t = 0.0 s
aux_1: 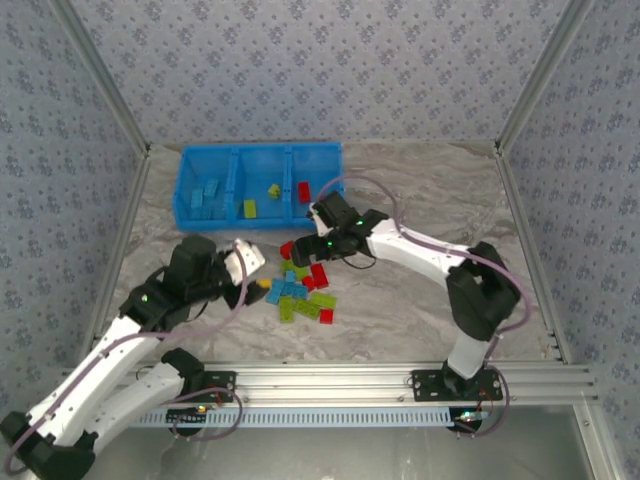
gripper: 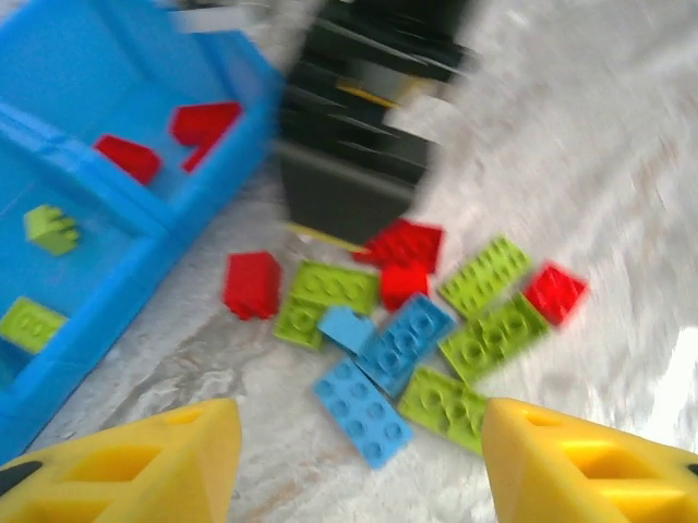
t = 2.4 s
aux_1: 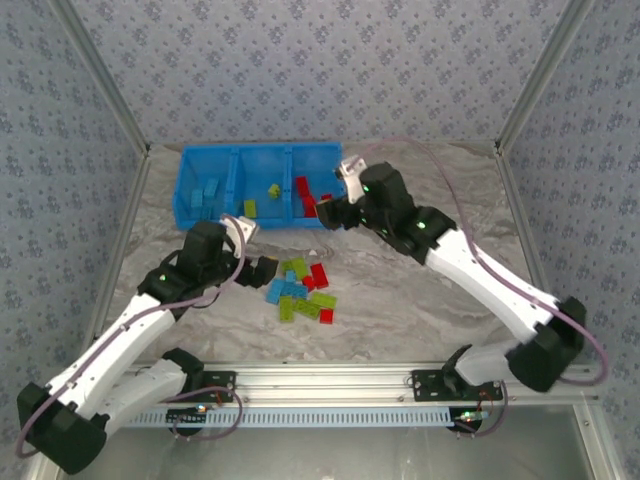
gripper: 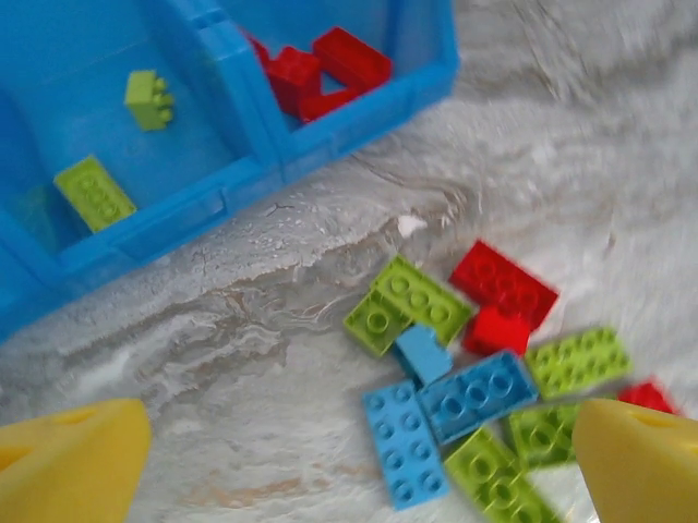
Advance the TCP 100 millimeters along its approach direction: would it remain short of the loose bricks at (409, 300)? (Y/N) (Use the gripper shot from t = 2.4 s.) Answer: Y.
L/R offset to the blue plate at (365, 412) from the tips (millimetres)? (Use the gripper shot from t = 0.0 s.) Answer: 4 millimeters right.
